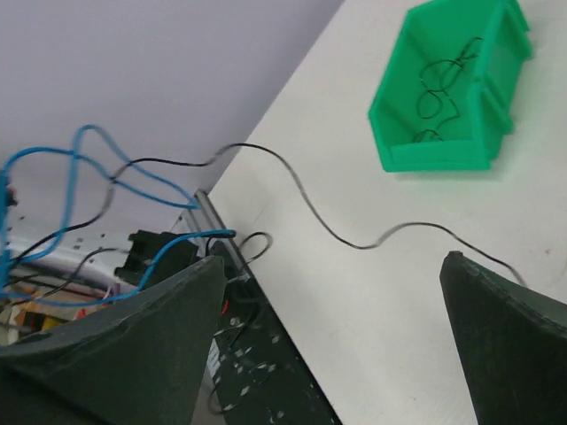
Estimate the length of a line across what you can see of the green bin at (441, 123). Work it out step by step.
Physical size ~ 13.4 cm
Edges: (379, 85), (516, 85)
Apparent size = 516 - 379 = 137 px
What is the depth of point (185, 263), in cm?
53.5
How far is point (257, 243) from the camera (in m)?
0.579
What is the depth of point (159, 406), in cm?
9.3
